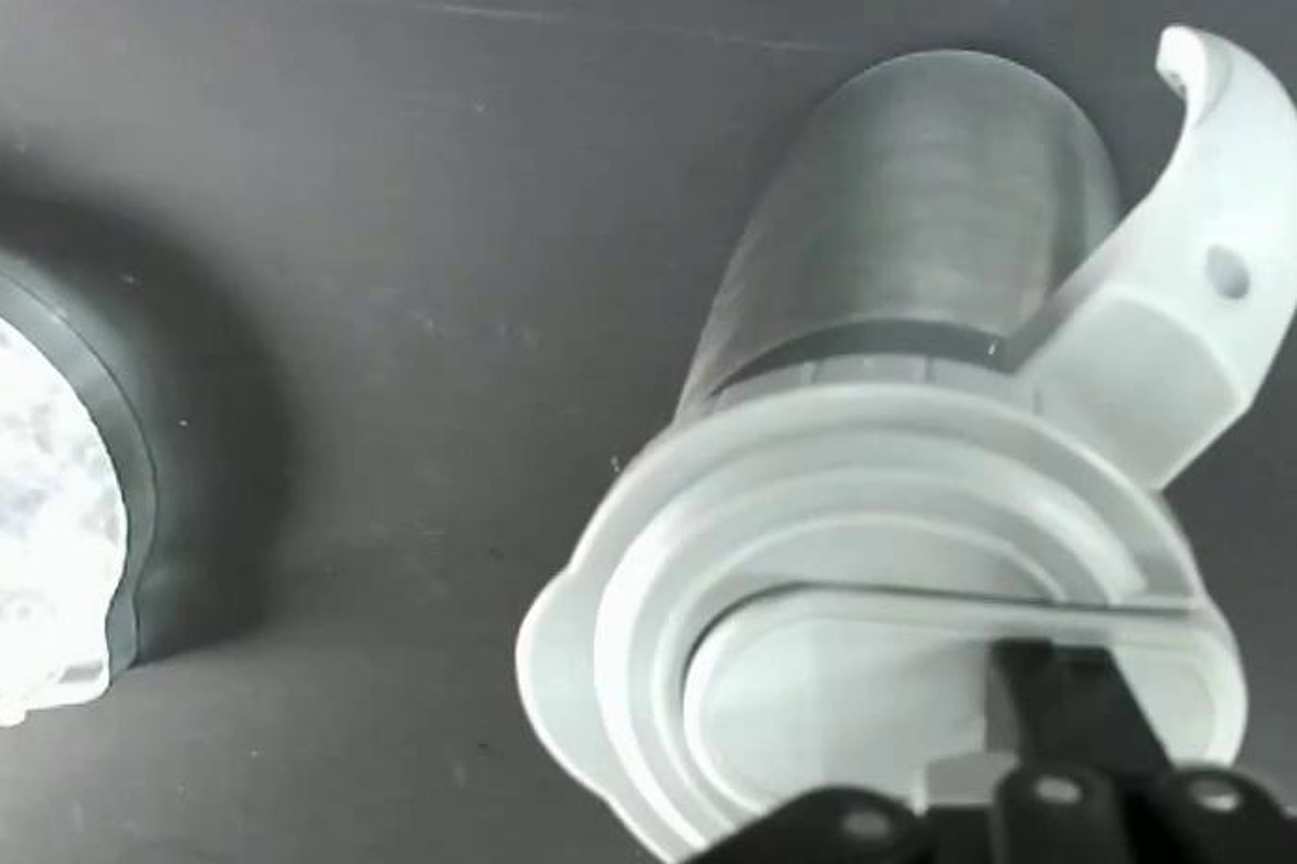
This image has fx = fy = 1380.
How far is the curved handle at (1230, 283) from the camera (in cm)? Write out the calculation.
Actual size: about 2.6 cm
Endpoints: (1119, 228), (1293, 315)
Size in the image = sqrt((1293 - 1119)^2 + (315 - 228)^2) = 195 px
Depth = focal length * actual size / size in the image = 1380 * 2.6 / 195 = 18.4 cm
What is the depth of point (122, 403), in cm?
44.0
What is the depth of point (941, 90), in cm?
32.4
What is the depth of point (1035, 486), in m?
0.160
